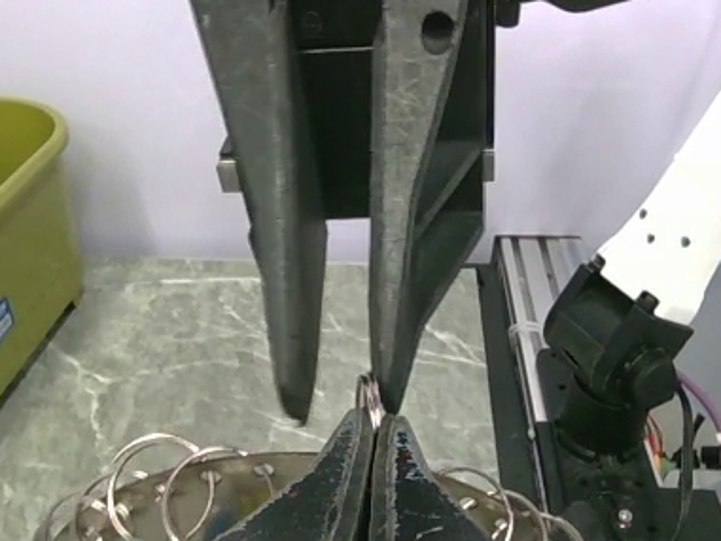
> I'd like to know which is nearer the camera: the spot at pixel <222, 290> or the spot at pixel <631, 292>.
The spot at pixel <631, 292>
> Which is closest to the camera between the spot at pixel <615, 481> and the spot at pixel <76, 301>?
The spot at pixel <615, 481>
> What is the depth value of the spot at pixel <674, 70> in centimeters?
69.5 cm
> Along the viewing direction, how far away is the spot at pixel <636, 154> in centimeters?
74.4 cm
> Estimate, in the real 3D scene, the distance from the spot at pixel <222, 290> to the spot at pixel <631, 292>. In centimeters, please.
40.6 cm
